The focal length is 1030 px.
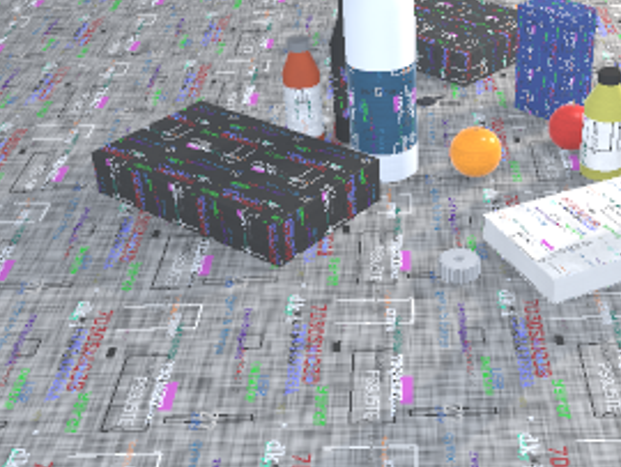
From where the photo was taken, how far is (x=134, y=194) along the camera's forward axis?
1.326m

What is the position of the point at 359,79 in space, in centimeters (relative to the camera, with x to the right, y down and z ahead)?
(6.2, -19.1, 128.7)

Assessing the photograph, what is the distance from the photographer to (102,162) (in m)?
1.341

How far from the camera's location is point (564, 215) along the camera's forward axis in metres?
1.185

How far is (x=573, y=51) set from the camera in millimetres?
1407

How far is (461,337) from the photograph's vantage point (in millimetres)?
1059

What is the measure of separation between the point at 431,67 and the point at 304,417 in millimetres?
810

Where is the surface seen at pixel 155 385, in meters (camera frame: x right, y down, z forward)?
(-0.150, 0.148, 1.036)

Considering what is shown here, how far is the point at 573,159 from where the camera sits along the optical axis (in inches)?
53.89

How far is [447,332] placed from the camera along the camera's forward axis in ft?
3.504

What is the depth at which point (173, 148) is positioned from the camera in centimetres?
134.3

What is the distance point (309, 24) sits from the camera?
1867 millimetres

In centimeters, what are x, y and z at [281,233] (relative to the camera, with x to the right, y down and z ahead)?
(-3.2, 0.0, 118.0)
